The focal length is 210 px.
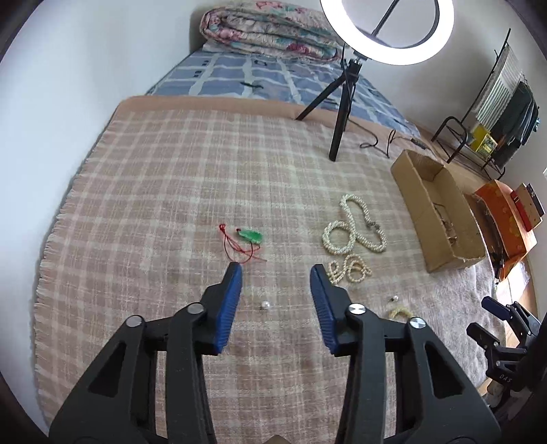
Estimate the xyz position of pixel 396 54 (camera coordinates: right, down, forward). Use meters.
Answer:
(0.214, -0.285, 0.241)

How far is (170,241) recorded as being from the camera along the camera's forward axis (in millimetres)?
228

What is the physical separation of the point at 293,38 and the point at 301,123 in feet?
2.42

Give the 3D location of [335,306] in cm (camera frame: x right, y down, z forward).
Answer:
(2.6, 3.8, 8.0)

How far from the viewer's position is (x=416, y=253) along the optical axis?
29.5cm

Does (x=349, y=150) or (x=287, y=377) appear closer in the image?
(x=287, y=377)

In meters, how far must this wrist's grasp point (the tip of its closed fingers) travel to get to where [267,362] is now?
0.13

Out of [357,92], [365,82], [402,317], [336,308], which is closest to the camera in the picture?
[336,308]

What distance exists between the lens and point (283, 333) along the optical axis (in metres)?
0.20

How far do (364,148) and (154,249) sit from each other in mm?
456

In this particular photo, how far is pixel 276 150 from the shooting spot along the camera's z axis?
362 millimetres

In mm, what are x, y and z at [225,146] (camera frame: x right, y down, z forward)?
(-83, -119, 341)

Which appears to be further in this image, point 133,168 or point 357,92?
point 357,92

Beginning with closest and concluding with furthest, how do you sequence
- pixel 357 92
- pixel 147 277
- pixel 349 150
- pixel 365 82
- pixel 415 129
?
pixel 147 277 → pixel 349 150 → pixel 415 129 → pixel 357 92 → pixel 365 82

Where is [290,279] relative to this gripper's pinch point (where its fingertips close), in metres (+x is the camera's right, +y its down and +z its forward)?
(0.019, 0.040, 0.106)

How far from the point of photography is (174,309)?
0.614 ft

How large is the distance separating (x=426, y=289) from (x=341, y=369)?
19.5cm

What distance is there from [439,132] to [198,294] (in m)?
2.26

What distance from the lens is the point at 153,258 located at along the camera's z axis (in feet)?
0.69

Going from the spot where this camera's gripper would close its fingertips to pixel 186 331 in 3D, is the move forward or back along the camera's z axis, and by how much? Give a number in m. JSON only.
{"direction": "back", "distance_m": 0.069}

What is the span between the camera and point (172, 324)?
0.209ft

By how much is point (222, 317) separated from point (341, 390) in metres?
0.21

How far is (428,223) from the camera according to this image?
0.29 meters

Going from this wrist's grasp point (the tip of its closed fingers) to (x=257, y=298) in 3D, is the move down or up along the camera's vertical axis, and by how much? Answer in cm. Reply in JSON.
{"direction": "down", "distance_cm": 5.5}

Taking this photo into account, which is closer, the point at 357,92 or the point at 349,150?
the point at 349,150

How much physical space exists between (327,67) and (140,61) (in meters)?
0.94

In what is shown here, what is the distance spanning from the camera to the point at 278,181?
0.32 meters
